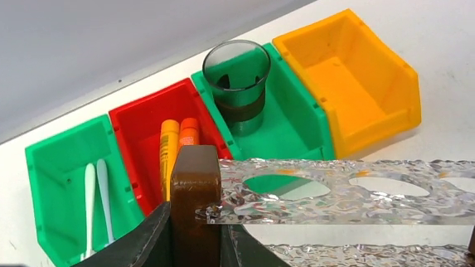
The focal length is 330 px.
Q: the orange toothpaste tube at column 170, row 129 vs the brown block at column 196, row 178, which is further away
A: the orange toothpaste tube
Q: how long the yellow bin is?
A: 18.1 cm
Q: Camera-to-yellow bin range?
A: 46.9 cm
